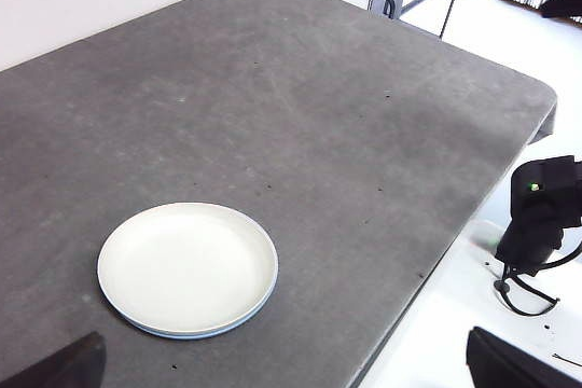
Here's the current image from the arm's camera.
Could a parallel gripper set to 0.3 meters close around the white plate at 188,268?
yes
